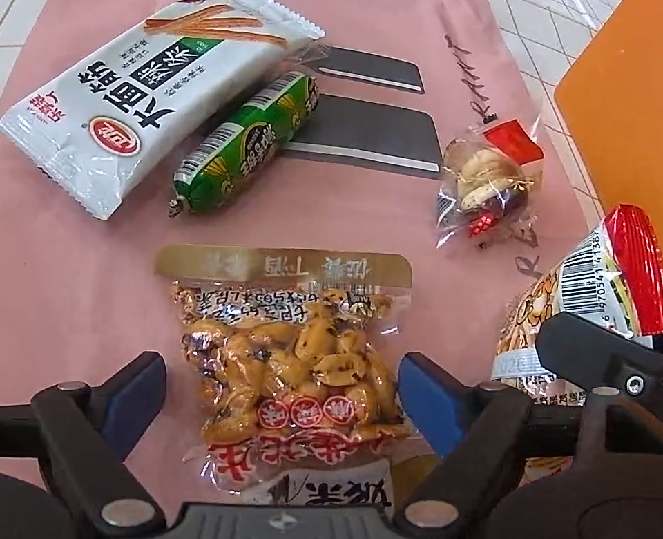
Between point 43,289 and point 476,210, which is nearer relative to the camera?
point 43,289

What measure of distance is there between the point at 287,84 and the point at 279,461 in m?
0.146

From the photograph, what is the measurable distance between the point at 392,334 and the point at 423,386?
58mm

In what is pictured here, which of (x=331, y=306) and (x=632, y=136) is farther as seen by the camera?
(x=632, y=136)

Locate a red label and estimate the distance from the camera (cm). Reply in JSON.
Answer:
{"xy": [514, 142], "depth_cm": 20.4}

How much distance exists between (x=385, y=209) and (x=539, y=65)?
0.670ft

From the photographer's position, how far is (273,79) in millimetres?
206

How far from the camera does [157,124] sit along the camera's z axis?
0.551 ft

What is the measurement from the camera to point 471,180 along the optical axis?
0.209 metres

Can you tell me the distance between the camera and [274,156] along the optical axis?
0.695 feet

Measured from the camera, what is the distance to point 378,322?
17.5 centimetres

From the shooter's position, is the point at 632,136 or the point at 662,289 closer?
the point at 662,289

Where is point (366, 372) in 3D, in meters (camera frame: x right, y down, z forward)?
(0.011, 0.031, 0.154)

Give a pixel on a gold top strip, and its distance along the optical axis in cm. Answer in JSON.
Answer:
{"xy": [284, 266], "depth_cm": 17.1}

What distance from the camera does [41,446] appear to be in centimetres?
8.2

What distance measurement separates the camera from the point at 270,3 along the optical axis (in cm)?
22.1

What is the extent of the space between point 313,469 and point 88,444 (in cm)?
8.0

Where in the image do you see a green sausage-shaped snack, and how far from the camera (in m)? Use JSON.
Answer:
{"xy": [249, 146], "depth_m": 0.187}

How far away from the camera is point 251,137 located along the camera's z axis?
0.614 ft

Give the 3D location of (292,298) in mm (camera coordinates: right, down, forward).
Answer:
(-13, 9, 165)
